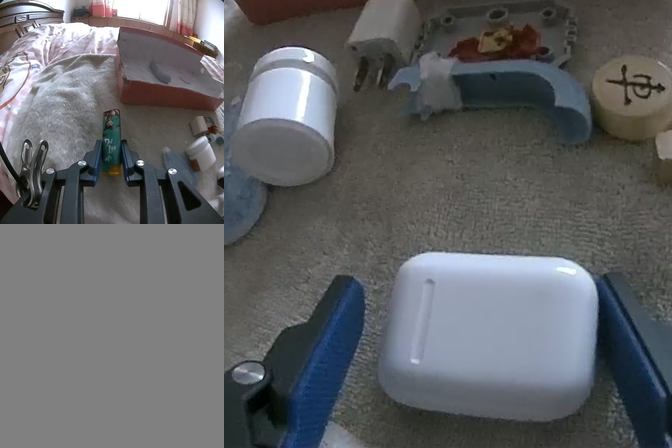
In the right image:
[request] Checking: how far is the blue hook at pixel [507, 98] from my camera right now?
[reply] 15.7 centimeters.
[request] Checking: how far is the white earbud case at pixel [490, 345] from my camera right now?
[reply] 10.3 centimeters.
[request] Checking: how far is the white jar at pixel [289, 116] from my camera right now?
[reply] 14.9 centimeters.
[request] Checking: how far is the charger plug at pixel [380, 36] from my camera right now?
[reply] 17.1 centimeters.
